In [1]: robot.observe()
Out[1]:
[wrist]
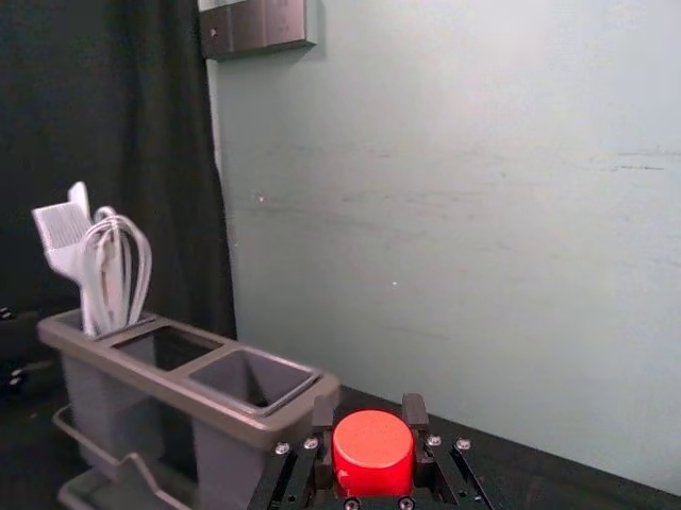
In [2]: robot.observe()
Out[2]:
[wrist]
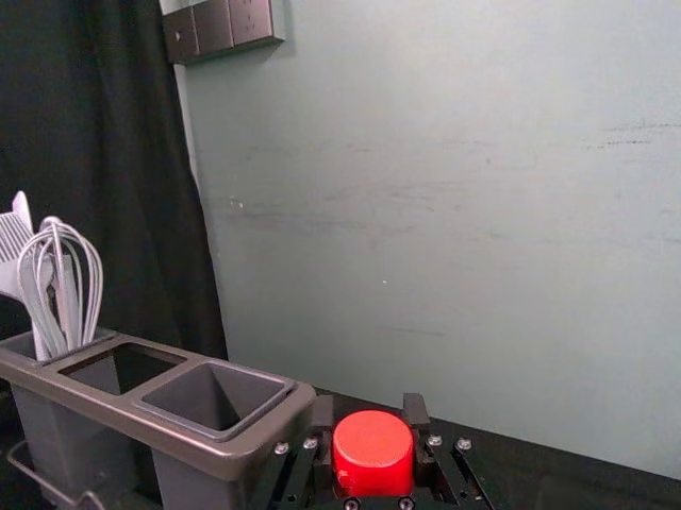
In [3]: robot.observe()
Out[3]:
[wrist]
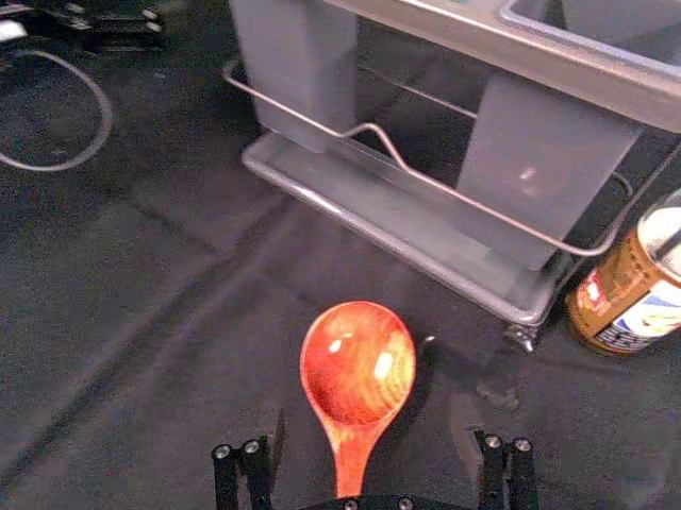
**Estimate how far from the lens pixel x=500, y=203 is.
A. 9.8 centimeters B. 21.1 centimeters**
B. 21.1 centimeters

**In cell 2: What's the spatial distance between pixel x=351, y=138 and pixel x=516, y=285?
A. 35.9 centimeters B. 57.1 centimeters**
A. 35.9 centimeters

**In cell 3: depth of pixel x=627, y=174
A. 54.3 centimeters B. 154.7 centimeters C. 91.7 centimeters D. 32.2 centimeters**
D. 32.2 centimeters

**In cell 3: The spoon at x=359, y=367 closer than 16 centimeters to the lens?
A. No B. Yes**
A. No

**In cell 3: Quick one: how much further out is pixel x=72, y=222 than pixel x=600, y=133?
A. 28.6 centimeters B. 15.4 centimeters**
B. 15.4 centimeters

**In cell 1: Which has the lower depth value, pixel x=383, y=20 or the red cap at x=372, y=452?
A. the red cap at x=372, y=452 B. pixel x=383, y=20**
A. the red cap at x=372, y=452

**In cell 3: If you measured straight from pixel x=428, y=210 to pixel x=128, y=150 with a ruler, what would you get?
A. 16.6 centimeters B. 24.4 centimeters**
B. 24.4 centimeters

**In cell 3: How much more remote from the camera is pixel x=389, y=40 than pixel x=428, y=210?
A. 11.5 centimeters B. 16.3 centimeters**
A. 11.5 centimeters

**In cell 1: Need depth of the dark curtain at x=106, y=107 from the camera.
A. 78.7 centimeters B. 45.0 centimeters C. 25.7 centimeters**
A. 78.7 centimeters

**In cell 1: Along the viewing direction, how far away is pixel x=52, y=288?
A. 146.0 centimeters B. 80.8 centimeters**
B. 80.8 centimeters

